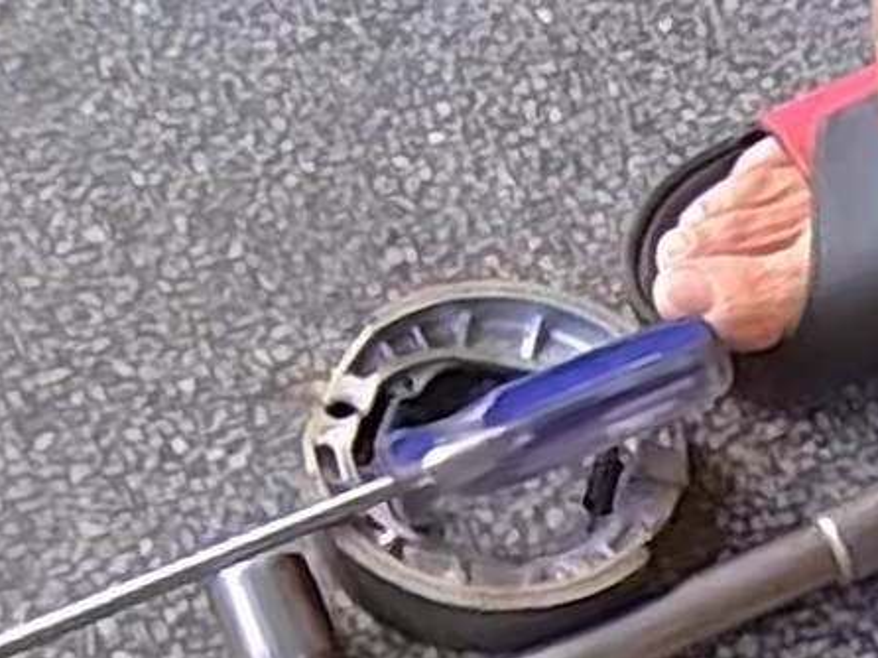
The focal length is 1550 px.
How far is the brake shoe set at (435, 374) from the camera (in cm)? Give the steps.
Edges: (303, 465), (691, 465)
Physical size ≈ 10.4 cm
Apparent size = 691 - 303 = 388 px
Depth = focal length × physical size / apparent size = 1550 × 10.4 / 388 = 41.5 cm
